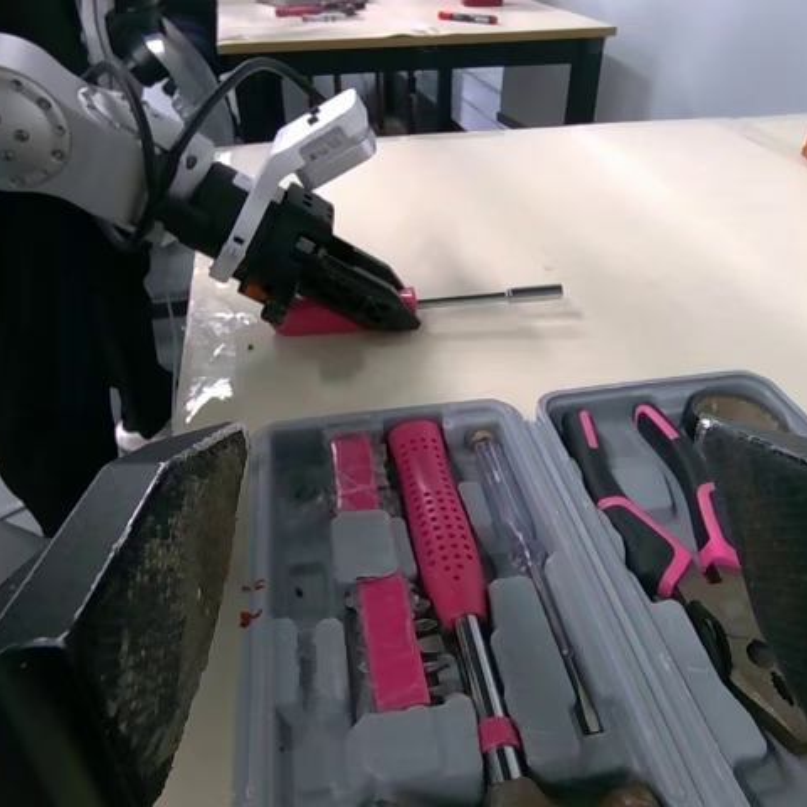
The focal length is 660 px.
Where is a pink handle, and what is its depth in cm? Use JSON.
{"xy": [446, 547], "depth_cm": 23.6}
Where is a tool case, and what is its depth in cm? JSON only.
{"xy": [676, 732], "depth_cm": 18.6}
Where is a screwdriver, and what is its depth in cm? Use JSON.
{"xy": [505, 500], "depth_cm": 26.1}
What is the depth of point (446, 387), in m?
0.340
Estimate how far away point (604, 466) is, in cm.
26.8
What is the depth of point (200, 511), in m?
0.081
